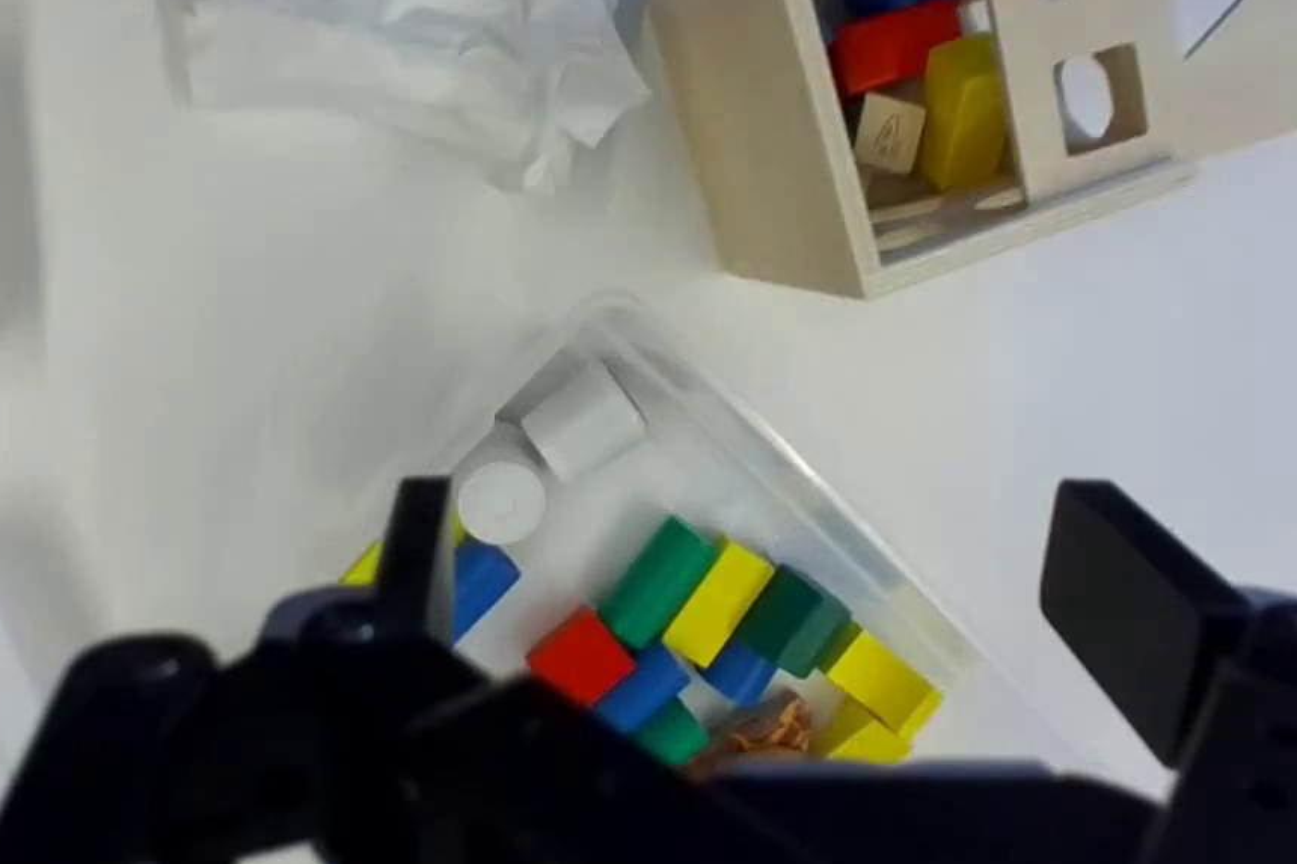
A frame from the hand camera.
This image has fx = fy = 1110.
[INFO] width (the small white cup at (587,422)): 4.6 centimeters
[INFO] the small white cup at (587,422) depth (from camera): 48.5 centimeters
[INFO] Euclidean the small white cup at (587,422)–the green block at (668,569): 8.8 centimeters
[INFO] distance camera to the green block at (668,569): 52.1 centimeters
